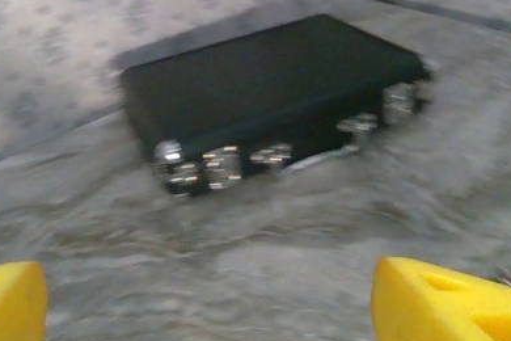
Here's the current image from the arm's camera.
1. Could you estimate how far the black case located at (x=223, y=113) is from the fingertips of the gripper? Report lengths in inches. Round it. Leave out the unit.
16
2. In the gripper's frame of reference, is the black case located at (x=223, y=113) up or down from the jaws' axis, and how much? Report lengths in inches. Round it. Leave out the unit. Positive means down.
6
